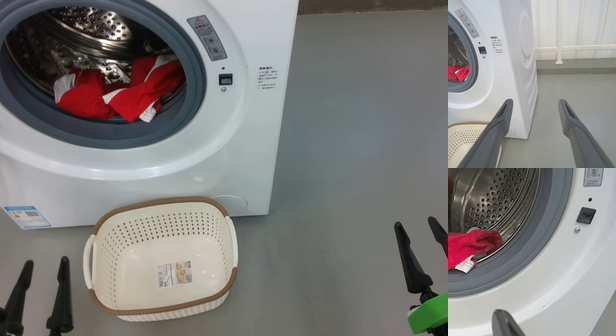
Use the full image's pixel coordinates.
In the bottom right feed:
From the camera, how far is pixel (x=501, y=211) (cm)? Around 70.6 centimetres.
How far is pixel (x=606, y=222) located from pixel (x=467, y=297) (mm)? Close to 226 millimetres.
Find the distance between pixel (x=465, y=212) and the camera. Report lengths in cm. I'd estimate 66.0 centimetres.
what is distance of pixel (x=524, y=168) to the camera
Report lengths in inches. That's 26.5 inches.
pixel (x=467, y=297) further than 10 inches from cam Yes.
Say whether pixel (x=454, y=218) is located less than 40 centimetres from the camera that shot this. No.
